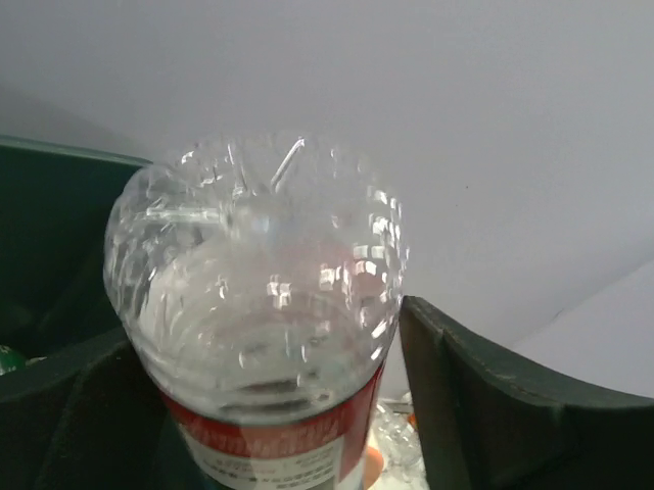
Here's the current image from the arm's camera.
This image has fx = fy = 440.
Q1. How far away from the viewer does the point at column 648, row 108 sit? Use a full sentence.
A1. The estimated depth of the point at column 648, row 108 from the camera is 56.9 centimetres.

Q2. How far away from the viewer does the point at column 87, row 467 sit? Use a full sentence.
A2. The estimated depth of the point at column 87, row 467 from the camera is 8.1 centimetres.

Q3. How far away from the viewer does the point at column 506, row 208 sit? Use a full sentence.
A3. The estimated depth of the point at column 506, row 208 from the camera is 63.6 centimetres.

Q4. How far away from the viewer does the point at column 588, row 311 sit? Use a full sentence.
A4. The estimated depth of the point at column 588, row 311 from the camera is 99.3 centimetres.

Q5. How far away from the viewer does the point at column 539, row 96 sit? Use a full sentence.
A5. The estimated depth of the point at column 539, row 96 from the camera is 49.4 centimetres.

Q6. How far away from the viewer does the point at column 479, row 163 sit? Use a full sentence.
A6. The estimated depth of the point at column 479, row 163 from the camera is 54.6 centimetres.

